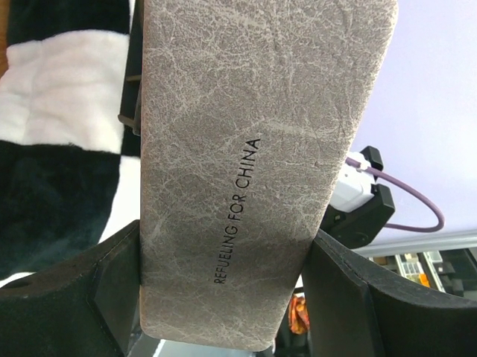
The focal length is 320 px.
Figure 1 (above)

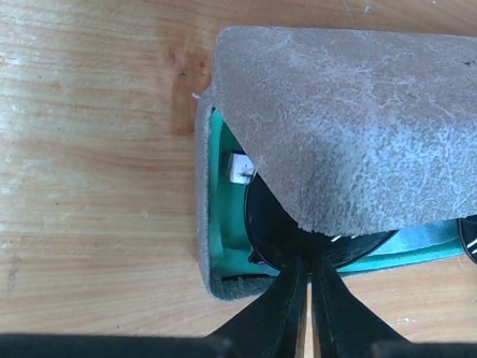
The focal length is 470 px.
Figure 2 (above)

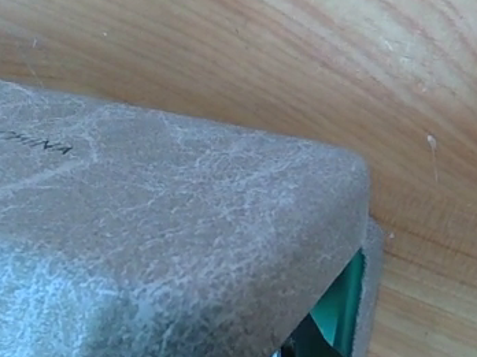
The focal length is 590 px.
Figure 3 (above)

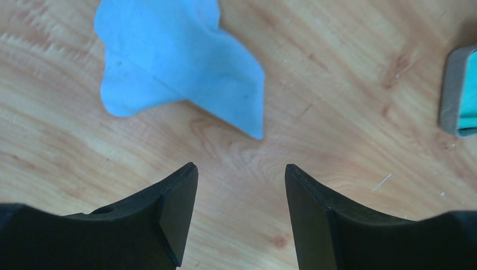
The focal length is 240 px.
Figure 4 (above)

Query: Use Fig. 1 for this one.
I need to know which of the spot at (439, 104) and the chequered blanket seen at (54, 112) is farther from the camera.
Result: the spot at (439, 104)
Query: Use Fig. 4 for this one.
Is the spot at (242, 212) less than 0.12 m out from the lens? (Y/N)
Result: N
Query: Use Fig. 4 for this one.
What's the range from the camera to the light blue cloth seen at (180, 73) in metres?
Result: 0.147 m
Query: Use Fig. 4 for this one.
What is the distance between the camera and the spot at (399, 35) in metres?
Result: 0.167 m
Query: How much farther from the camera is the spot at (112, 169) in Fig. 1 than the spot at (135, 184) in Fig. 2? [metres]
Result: 0.201 m
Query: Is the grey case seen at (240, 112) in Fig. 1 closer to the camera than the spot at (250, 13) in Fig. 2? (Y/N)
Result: Y
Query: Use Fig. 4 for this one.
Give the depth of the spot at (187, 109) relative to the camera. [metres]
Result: 0.163 m
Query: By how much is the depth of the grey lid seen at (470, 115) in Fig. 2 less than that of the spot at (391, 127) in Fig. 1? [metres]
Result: 0.764 m
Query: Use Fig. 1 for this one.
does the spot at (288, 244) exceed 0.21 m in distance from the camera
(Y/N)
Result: N
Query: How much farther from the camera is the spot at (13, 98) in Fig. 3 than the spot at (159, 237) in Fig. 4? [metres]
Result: 0.063 m
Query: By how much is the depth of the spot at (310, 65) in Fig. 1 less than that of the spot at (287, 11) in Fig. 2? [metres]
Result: 0.040 m
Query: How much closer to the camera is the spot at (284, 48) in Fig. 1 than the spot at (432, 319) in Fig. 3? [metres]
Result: 0.041 m
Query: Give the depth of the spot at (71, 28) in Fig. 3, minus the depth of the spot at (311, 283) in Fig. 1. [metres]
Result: 0.039 m
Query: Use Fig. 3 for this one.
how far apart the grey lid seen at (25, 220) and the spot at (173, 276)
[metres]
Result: 0.026 m
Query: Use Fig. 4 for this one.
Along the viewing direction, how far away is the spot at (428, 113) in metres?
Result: 0.194 m
